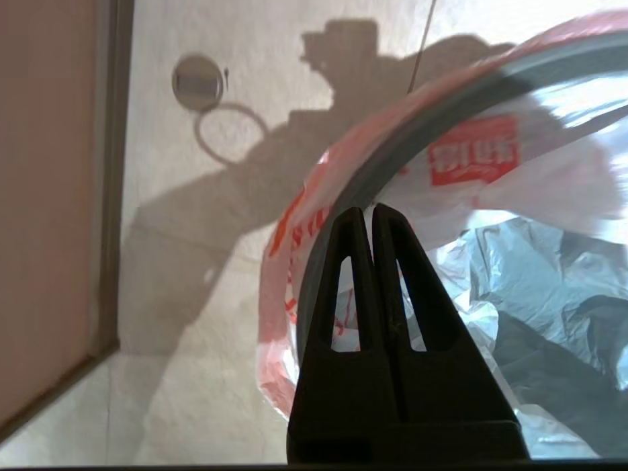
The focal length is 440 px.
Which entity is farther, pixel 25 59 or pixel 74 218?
pixel 74 218

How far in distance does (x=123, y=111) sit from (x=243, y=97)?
0.15m

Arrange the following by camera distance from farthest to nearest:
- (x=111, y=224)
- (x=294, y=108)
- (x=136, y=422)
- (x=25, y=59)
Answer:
(x=136, y=422)
(x=111, y=224)
(x=294, y=108)
(x=25, y=59)

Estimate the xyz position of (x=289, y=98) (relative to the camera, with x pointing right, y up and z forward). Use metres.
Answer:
(-0.027, 0.147, 0.467)

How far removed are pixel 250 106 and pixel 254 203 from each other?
109 millimetres

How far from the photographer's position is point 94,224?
1.700 feet

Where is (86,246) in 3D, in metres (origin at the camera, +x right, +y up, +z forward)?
(-0.268, -0.013, 0.514)

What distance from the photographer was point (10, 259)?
41.4cm

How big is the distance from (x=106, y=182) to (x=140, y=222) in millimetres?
64

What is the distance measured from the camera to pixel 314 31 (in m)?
0.45

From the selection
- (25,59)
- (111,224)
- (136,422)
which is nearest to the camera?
(25,59)

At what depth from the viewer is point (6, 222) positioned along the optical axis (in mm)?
399

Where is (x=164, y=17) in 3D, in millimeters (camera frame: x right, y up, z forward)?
(-163, 238, 477)

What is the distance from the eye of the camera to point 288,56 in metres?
0.46

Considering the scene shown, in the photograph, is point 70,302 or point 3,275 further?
point 70,302

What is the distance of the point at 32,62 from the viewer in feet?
1.26

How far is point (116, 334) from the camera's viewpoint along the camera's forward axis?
2.009 feet

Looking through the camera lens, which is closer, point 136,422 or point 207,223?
point 207,223

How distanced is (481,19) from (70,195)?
1.482 feet

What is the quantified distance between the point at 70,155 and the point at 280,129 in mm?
219

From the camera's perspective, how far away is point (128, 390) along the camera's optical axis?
0.64m

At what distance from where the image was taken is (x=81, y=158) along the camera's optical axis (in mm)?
472

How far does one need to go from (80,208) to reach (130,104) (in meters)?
0.13
